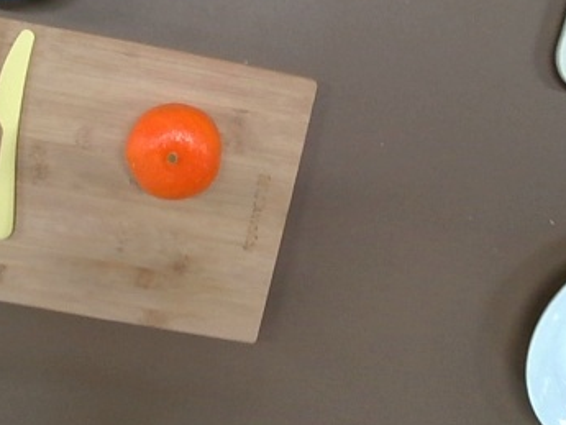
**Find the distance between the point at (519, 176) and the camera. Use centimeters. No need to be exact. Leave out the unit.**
59

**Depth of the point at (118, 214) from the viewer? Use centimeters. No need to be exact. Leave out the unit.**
53

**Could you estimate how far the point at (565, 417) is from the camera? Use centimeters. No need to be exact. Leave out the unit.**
64

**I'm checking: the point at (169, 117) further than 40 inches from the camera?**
no

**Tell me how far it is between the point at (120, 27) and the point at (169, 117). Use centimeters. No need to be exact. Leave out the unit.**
10

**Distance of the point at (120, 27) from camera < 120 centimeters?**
yes

